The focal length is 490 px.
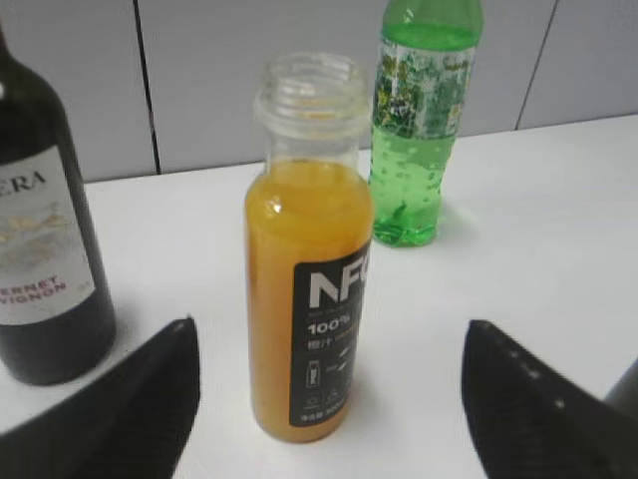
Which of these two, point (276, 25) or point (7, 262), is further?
point (276, 25)

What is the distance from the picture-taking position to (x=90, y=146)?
1.512ft

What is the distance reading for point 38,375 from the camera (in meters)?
0.29

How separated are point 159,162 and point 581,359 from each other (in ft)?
1.34

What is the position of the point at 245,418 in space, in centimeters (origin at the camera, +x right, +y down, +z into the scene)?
(-4.5, 11.5, 29.3)

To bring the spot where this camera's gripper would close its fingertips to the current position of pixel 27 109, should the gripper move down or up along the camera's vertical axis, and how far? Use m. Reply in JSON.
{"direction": "up", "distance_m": 0.086}

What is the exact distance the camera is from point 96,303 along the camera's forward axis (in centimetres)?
30.0

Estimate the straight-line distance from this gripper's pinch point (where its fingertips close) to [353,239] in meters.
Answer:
0.10

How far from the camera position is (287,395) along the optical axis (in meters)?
0.26

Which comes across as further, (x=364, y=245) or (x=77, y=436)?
(x=364, y=245)

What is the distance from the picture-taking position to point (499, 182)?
0.52 metres

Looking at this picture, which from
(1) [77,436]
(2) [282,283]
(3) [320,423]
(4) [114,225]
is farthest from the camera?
(4) [114,225]

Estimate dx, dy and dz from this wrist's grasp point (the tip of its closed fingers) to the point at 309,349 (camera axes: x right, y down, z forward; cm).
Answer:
(-0.8, 2.8, 11.9)

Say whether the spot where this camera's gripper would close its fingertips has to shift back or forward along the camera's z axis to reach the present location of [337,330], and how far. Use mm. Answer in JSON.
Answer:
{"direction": "forward", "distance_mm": 118}

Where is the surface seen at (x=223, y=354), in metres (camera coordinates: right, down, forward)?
(-0.066, 0.086, 0.328)

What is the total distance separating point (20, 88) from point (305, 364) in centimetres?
18.7

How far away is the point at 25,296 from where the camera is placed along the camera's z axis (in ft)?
0.86

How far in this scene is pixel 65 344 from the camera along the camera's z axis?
0.29 m

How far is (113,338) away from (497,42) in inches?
18.45

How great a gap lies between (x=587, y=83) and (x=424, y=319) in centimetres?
42.2

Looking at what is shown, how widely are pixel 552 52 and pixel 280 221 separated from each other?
487 mm

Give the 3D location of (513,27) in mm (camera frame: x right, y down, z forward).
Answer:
(203, -210, 523)

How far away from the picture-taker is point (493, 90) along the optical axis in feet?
1.84

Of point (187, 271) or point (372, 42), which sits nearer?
point (187, 271)

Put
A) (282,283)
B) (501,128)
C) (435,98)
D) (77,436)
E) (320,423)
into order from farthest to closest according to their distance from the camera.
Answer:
1. (501,128)
2. (435,98)
3. (320,423)
4. (282,283)
5. (77,436)

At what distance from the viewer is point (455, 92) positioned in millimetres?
349

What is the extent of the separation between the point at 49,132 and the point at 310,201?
135 mm
